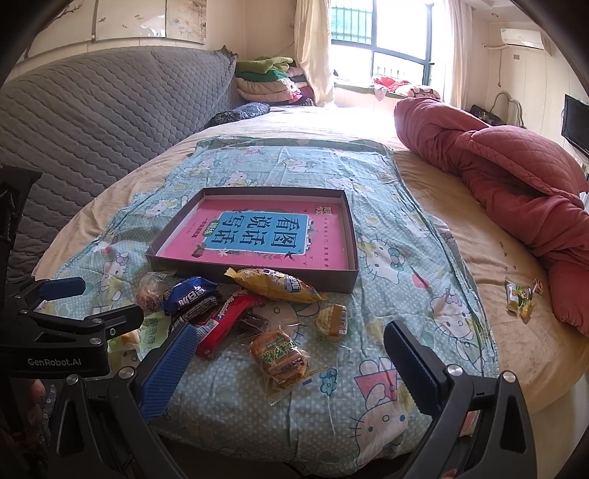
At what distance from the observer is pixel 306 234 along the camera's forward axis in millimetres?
367

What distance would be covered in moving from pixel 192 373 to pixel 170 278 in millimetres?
129

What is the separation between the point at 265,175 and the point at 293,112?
43.07 inches

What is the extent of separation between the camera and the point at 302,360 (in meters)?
0.193

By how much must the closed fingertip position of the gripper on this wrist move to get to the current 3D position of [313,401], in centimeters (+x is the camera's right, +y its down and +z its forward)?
(2.0, 9.8, 5.2)

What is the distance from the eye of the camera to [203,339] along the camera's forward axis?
8.09 inches

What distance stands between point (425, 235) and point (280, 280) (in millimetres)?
299

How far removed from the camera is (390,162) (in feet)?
2.105

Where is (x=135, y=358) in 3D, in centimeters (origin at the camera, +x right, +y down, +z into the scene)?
(-18.0, 11.5, 19.6)

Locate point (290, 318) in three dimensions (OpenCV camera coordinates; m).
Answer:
(-0.001, 0.069, 0.256)

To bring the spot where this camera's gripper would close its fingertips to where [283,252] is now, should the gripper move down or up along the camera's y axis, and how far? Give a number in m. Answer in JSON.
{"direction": "up", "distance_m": 0.044}

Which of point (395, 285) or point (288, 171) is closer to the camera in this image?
point (395, 285)

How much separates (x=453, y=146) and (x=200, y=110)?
1.277m

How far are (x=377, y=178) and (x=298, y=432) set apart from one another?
23.14 inches

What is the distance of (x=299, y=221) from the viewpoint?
15.61 inches

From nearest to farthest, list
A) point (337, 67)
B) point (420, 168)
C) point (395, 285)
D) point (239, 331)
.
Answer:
point (239, 331) → point (395, 285) → point (420, 168) → point (337, 67)

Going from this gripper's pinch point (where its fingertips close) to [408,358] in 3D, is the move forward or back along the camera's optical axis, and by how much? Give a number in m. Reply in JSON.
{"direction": "back", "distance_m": 0.046}

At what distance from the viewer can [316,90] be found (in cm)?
195.5

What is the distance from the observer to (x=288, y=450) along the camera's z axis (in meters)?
0.159

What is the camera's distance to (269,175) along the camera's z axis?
21.67 inches

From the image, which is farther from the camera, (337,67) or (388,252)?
(337,67)

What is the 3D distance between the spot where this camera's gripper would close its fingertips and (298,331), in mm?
123

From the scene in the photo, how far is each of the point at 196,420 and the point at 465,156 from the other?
2.962ft

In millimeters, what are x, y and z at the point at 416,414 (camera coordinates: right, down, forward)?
(125, 157, 161)

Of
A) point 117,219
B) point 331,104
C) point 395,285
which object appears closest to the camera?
point 395,285

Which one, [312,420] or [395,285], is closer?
[312,420]

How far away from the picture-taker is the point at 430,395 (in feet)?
0.198
